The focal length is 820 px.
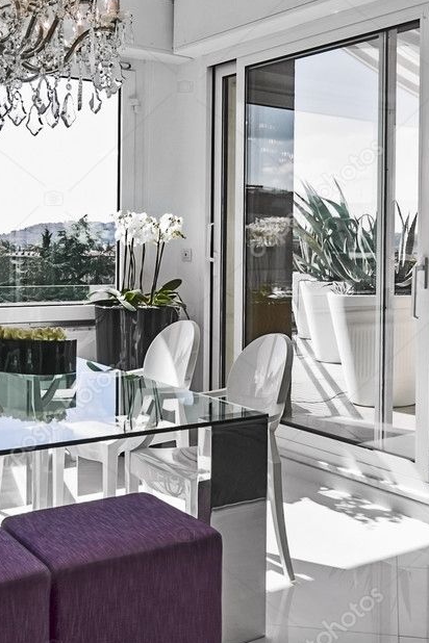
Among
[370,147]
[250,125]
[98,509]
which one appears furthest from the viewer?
[250,125]

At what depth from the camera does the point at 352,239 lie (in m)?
4.23

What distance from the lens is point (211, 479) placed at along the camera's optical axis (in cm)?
255

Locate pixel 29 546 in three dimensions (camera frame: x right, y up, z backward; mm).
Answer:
(-479, -583, -2214)

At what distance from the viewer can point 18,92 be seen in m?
2.97

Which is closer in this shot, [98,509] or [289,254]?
[98,509]

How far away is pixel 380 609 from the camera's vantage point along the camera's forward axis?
288 centimetres

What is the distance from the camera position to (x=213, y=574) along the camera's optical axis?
7.62 feet

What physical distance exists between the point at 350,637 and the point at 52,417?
118 cm

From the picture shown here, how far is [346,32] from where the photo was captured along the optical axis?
412 cm

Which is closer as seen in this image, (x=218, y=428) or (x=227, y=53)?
(x=218, y=428)

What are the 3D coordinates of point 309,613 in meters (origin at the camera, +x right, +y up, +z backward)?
(0.33, -0.99, -2.85)

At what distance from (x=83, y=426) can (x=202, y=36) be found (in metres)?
3.19

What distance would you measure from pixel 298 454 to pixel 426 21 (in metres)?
2.39

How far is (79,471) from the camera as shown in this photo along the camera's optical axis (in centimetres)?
449

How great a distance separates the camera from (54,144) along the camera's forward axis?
16.9 feet

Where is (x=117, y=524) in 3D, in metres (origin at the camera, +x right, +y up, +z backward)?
(-0.26, -0.55, -2.30)

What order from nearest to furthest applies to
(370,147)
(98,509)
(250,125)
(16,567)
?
(16,567)
(98,509)
(370,147)
(250,125)

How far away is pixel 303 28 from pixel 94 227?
189 centimetres

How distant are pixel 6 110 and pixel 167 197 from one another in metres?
2.62

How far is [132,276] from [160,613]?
11.1 ft

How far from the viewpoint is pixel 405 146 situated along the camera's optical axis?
3.86 meters

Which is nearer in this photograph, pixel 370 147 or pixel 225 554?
pixel 225 554
